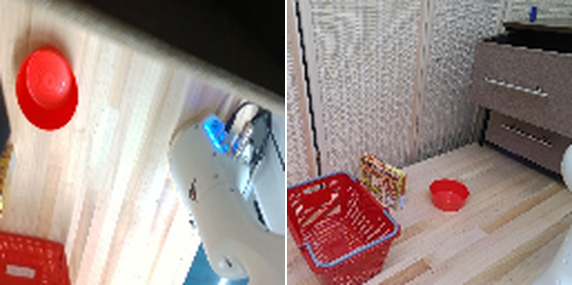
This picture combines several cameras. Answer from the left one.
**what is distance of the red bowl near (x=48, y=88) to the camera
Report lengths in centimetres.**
About 58.6 cm from the camera.

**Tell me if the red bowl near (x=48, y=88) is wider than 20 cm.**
nope

